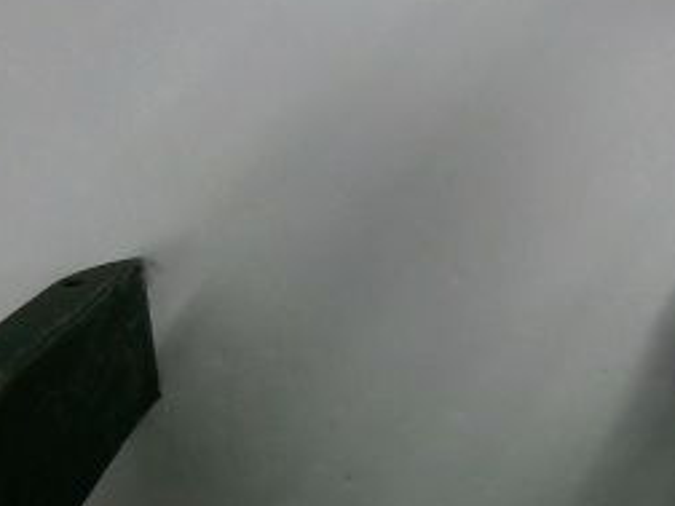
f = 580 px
The point at x=494, y=180 has a depth from the camera of 4.1 inches.
Given the point at x=261, y=1 and the point at x=258, y=464, the farther one from the lens is the point at x=261, y=1.
The depth of the point at x=432, y=443 is 3.7 inches.
In this image, the depth of the point at x=175, y=191 is roughly 4.3 inches.
